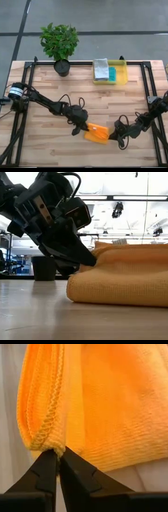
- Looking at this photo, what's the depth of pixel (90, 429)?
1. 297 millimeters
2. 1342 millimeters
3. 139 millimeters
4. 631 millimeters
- 3
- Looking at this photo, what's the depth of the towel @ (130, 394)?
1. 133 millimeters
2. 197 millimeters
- 1
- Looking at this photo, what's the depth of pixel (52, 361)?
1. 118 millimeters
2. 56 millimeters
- 1
